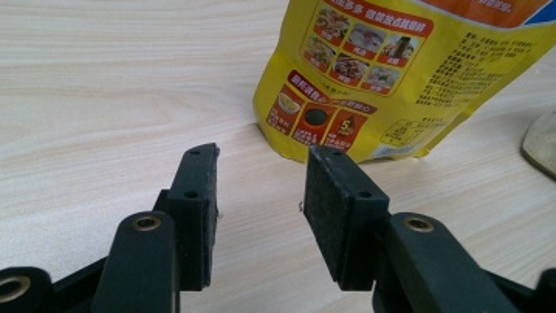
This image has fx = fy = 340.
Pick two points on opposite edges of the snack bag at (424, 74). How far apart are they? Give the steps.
True size ≈ 12.9 cm
Edges: (264, 74), (518, 74)
Size in the image = 518 - 264 = 254 px
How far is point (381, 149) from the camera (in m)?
0.20
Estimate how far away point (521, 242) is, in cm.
21.3
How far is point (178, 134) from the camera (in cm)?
19.3
